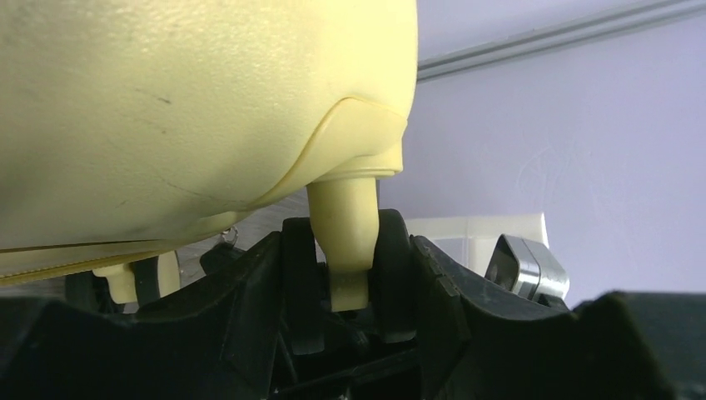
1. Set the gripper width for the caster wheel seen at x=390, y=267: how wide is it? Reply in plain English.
About 1.5cm.
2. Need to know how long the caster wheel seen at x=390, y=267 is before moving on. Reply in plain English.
Looks like 4.7cm.
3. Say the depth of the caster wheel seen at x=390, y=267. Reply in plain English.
12.1cm from the camera.
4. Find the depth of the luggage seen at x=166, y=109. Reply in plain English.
I'd say 6.7cm.
